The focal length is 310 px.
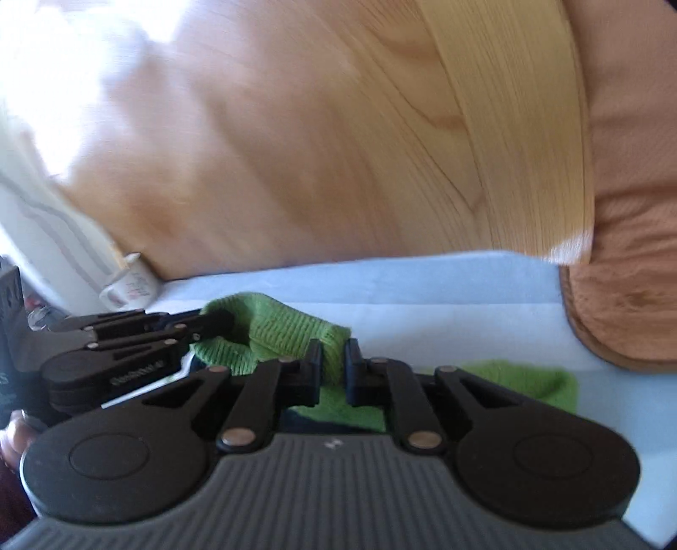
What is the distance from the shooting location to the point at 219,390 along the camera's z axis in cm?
7.6

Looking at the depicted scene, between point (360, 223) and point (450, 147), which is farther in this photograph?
point (360, 223)

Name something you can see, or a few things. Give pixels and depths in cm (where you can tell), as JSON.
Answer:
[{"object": "white mug", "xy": [129, 288], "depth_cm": 49.5}, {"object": "brown cushion", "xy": [626, 296]}]

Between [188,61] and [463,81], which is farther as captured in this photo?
[188,61]

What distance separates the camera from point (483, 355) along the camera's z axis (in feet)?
0.682

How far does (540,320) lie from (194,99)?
35.0cm

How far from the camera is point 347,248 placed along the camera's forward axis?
1.083 ft

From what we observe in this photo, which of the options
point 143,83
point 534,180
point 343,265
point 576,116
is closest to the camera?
point 576,116

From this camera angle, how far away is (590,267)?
19.9 cm

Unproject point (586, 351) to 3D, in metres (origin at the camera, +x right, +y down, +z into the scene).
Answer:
(0.181, 0.056, 0.163)

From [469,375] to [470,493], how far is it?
46mm

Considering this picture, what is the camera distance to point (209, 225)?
372 millimetres

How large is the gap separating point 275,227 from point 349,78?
7.34 inches

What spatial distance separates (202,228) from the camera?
0.378m

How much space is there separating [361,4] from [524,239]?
226mm

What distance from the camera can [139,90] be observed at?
238 millimetres

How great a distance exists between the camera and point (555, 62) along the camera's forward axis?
0.121m

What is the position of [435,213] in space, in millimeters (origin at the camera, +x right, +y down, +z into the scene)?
(91, -51, 260)
